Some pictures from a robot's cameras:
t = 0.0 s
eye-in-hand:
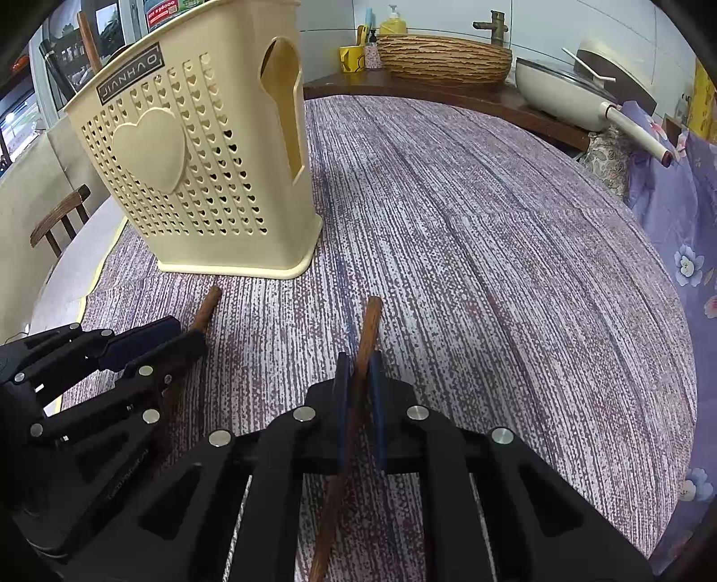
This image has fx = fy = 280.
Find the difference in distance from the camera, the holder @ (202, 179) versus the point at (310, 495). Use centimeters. 2.1
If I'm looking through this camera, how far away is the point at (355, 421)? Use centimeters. 11.2
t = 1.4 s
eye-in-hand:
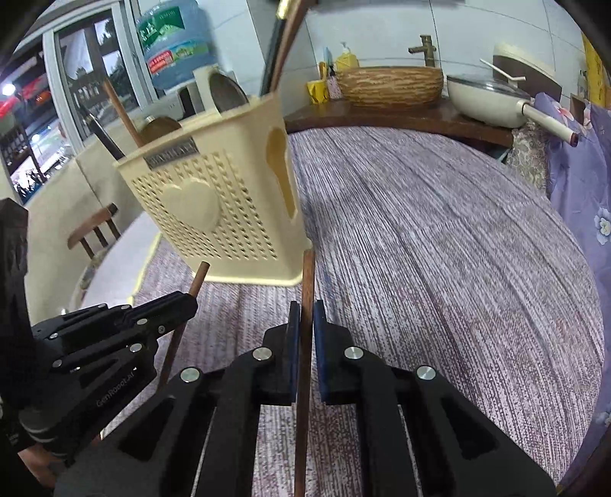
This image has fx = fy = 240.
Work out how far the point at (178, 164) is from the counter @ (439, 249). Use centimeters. 23.5
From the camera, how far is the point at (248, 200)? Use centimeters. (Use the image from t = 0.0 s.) 12.2
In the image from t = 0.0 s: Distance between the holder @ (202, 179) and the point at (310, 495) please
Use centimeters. 15.6
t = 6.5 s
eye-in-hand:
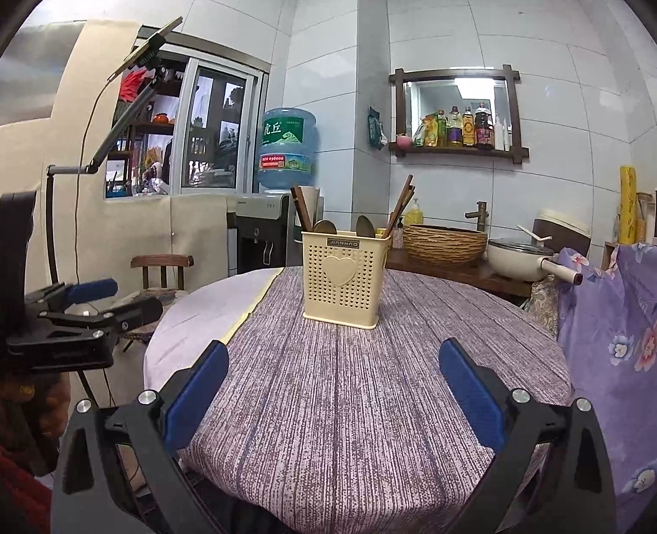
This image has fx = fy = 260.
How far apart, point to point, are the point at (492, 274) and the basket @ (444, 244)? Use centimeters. 22.3
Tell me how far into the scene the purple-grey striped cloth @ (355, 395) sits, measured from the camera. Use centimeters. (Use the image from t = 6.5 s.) 26.7
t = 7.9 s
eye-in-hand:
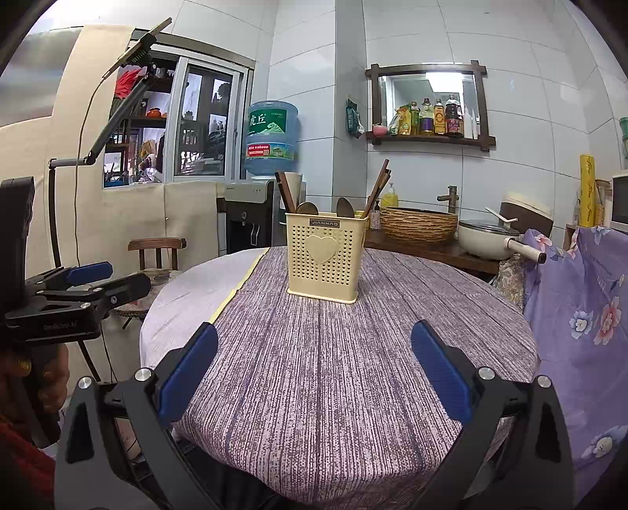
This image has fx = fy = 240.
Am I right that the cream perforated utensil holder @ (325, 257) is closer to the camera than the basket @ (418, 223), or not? yes
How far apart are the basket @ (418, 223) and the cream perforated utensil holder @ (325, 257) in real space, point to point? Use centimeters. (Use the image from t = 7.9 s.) 64.5
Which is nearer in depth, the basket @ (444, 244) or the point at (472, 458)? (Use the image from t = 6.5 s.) point at (472, 458)
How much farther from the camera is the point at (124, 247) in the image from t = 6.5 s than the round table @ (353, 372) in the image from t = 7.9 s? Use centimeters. 54.7
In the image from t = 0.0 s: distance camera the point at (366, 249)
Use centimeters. 17.7
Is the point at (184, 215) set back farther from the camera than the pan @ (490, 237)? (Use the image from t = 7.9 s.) yes
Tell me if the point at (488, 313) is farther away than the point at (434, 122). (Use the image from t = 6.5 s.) no
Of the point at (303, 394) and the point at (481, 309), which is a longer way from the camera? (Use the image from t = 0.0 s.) point at (481, 309)
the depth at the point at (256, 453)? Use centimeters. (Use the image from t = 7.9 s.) 14.1
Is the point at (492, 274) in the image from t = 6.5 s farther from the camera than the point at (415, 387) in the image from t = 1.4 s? yes
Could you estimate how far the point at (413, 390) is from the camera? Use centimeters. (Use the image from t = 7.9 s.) 21.5
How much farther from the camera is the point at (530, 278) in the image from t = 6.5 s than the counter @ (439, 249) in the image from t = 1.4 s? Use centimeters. 51.1
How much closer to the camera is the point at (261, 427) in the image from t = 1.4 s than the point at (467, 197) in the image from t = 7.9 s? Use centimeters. 97.3
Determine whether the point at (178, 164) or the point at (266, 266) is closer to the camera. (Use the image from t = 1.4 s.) point at (178, 164)
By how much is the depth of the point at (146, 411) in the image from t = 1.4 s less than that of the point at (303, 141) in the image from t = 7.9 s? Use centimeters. 113.8
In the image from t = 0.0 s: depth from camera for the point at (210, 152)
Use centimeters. 9.9
